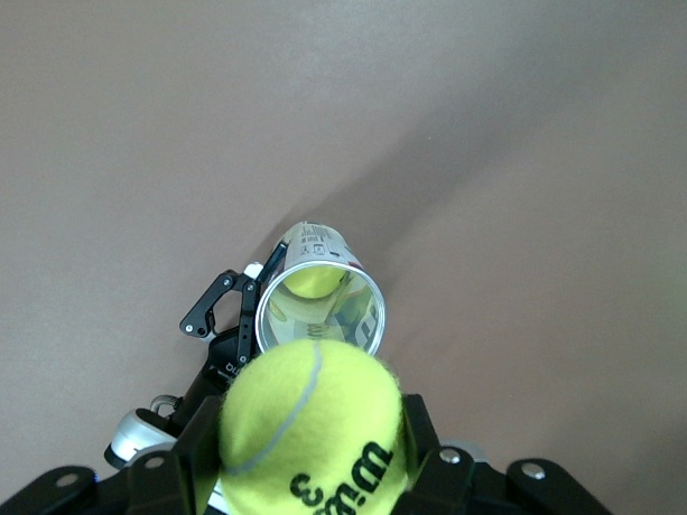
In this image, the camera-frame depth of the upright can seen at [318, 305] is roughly thirty-eight centimetres.
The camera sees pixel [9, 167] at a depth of forty centimetres.
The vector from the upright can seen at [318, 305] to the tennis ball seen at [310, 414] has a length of twenty-six centimetres.
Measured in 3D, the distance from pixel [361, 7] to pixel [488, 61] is thirteen centimetres.
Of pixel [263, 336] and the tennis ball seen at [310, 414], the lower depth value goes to the tennis ball seen at [310, 414].
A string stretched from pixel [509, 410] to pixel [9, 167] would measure fifty-eight centimetres.
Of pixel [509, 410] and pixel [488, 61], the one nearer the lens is pixel [488, 61].
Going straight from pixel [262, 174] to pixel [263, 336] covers twenty centimetres.
